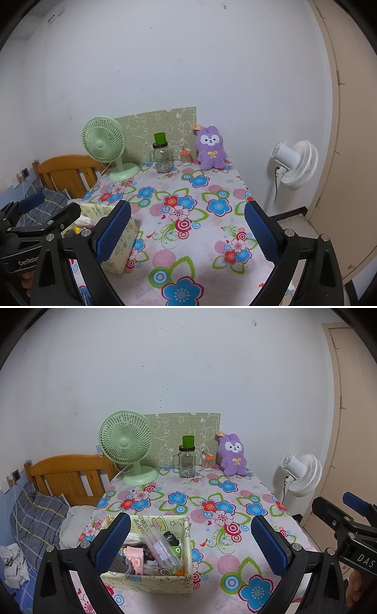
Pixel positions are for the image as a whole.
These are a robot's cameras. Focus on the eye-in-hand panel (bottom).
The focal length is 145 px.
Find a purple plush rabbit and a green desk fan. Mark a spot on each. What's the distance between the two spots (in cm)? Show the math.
Purple plush rabbit: pixel (232, 455), depth ≈ 67.0 cm
Green desk fan: pixel (128, 446), depth ≈ 48.7 cm
Offset in the image plane ≈ 42.6 cm
Depth offset = 67.0 - 48.7 = 18.3 cm
Total distance = sqrt(offset in the image plane^2 + depth offset^2) = sqrt(42.6^2 + 18.3^2) = 46.4 cm
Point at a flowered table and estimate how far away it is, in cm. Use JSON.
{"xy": [211, 519], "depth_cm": 43.0}
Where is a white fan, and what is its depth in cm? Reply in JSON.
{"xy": [304, 472], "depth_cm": 67.2}
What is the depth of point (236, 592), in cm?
21.7
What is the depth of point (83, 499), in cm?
77.9
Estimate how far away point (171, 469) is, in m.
0.76
